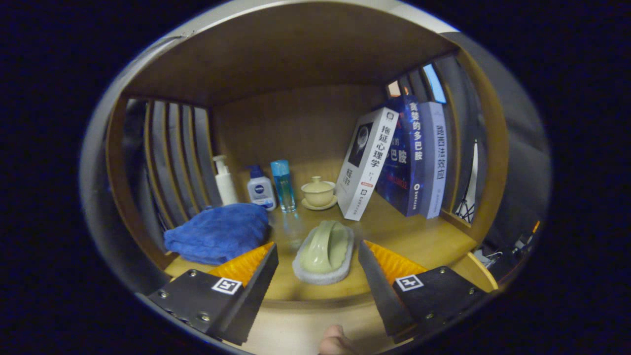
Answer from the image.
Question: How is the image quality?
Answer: It is a fisheye view with strong curved distortion and dark corners, and the shelf is dimly lit but readable.

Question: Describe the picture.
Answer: A gripper with two jaws faces a wooden shelf holding a blue cloth, several bottles, a small lidded cup, a green handled object on a pale base, and some upright books.

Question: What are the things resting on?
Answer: They are on a light wooden shelf surface.

Question: Is the white-and-blue bottle at pixel 260,190 at a shallower depth than the folded blue towel at pixel 219,232? Reply YES or NO.
Answer: NO

